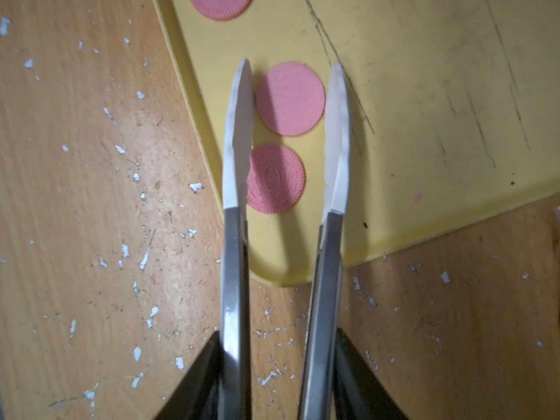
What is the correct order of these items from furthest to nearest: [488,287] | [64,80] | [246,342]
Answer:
[488,287], [64,80], [246,342]

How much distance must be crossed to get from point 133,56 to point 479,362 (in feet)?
0.997

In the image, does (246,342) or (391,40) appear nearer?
(246,342)

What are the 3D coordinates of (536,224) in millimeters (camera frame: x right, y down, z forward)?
(177, 9, 169)

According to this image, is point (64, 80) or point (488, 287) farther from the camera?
point (488, 287)

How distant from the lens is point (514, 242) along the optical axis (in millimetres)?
169

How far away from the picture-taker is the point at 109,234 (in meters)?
0.152

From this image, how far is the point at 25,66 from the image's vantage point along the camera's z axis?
5.66 inches

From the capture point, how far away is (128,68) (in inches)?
5.80

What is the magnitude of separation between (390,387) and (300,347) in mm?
68

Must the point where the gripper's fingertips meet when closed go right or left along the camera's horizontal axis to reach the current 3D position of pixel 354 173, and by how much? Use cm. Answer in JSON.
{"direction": "right", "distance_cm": 5.2}

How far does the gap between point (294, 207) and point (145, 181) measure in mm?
100

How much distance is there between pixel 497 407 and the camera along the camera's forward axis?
0.173 meters

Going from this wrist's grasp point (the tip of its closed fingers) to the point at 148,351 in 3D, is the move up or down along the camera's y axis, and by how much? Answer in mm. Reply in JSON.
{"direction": "down", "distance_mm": 40}

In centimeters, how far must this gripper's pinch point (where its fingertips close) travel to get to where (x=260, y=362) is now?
8.2

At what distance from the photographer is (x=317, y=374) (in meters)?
0.072

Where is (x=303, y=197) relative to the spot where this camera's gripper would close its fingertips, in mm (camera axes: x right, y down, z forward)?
(19, -57, 61)

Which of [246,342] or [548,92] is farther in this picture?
[548,92]

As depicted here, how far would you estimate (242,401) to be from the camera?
72 millimetres

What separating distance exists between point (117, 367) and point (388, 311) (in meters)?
0.188

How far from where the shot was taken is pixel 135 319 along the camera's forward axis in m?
0.155

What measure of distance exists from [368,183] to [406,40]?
0.090 metres

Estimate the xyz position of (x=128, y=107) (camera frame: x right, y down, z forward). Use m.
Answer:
(-0.099, -0.062, 0.148)

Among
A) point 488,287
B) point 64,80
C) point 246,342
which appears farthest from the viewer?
point 488,287

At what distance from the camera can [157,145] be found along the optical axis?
15.1cm

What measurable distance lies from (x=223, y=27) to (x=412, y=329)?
0.226 meters

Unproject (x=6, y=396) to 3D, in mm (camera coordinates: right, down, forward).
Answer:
(-184, 117, 152)
